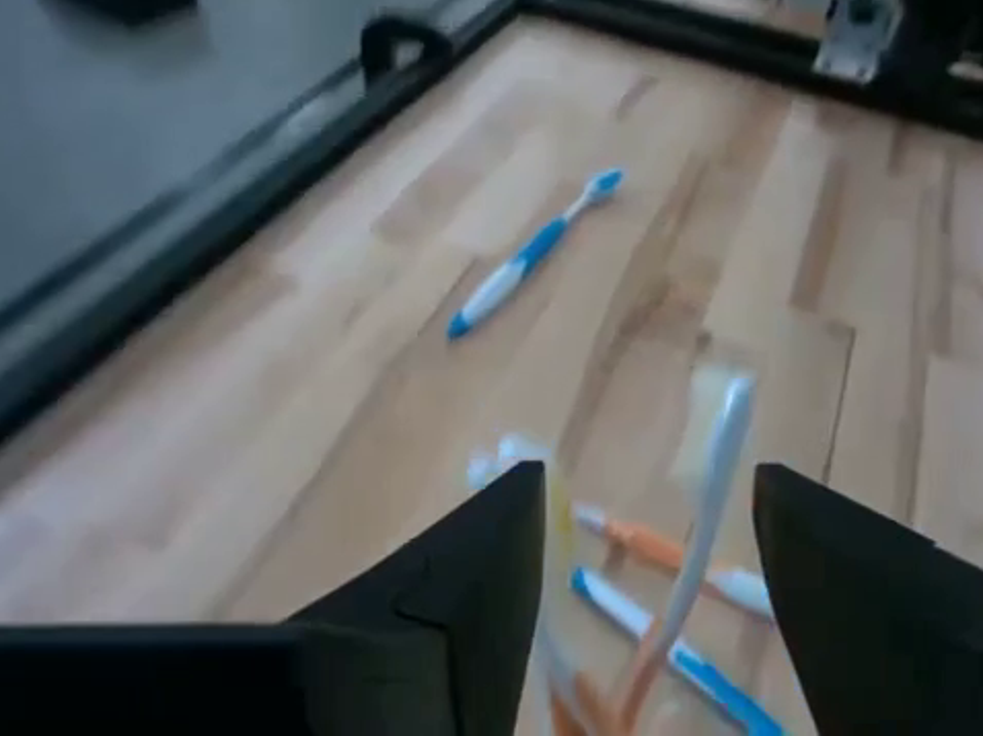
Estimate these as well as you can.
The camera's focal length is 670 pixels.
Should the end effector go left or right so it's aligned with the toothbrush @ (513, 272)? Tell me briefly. With the gripper as reference, the toothbrush @ (513, 272) sits to the left.
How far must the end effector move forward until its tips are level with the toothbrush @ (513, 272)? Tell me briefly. The axial distance from the jaws to the toothbrush @ (513, 272) is 11.6 inches.
